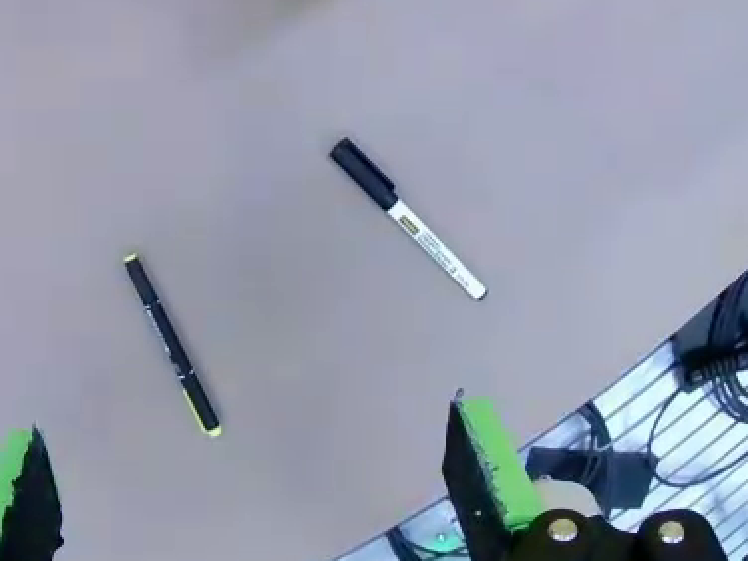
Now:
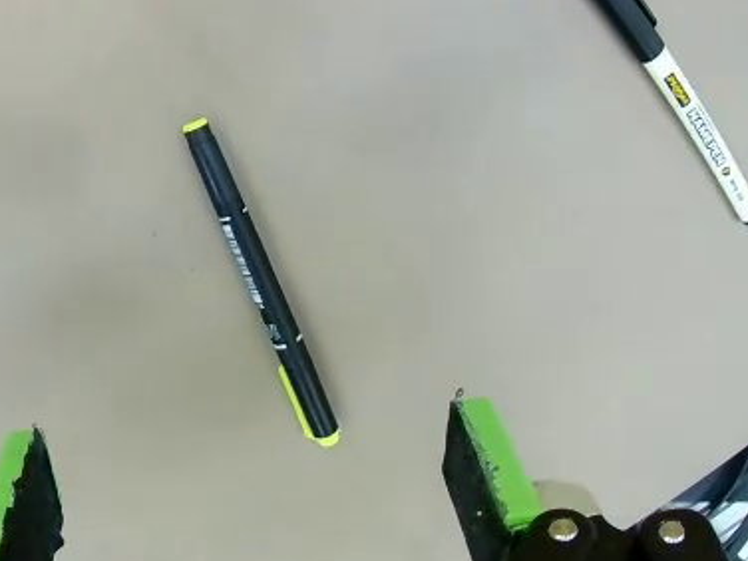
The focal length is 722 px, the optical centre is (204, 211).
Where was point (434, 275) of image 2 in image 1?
[266, 336]
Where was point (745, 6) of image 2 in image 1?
[464, 167]
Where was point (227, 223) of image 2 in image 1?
[149, 309]
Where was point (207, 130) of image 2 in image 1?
[137, 260]
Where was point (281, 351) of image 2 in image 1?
[182, 378]
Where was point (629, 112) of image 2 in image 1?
[380, 239]
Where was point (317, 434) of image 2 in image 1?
[206, 427]
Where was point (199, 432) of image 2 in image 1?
[140, 428]
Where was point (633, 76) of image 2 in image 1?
[381, 218]
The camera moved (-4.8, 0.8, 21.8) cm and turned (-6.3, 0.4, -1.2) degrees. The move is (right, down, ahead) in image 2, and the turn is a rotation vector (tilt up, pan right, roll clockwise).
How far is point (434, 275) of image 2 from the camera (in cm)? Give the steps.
Same point in image 1: (266, 336)
Lens distortion: too large to triangulate
Depth by eye: about 25.5 cm
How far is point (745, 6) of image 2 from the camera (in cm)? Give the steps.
Same point in image 1: (464, 167)
Lens distortion: too large to triangulate
Depth by eye: about 21.8 cm
